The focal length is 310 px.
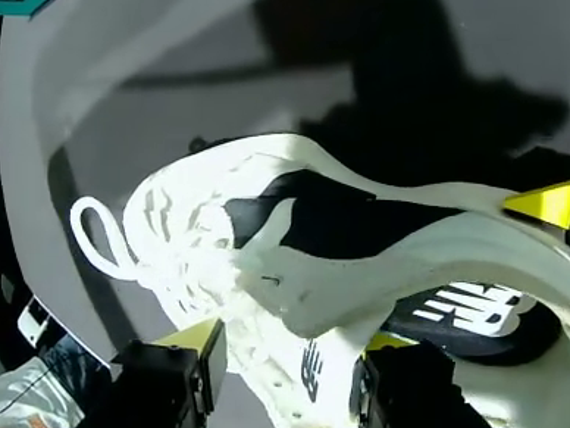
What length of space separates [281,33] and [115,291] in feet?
1.13

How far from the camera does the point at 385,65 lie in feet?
0.49

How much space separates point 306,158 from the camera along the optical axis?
0.566ft

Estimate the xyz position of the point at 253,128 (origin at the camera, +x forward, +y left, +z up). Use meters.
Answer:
(0.197, 0.021, 0.055)

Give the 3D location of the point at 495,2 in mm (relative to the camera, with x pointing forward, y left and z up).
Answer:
(110, -114, 115)

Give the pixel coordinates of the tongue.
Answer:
(306, 364)

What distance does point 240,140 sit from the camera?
196 mm

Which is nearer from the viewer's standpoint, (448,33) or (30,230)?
(448,33)

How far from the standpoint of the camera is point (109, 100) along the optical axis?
0.25 metres

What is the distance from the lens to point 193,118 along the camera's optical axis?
8.47 inches

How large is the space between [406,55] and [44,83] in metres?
0.45

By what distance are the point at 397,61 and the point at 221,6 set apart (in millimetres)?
127

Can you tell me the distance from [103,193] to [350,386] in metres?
0.31

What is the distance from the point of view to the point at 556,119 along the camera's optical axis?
11.5cm

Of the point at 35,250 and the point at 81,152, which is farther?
the point at 35,250

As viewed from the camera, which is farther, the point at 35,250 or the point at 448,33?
the point at 35,250

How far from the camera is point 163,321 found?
0.31m

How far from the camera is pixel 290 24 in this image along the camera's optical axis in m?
0.17
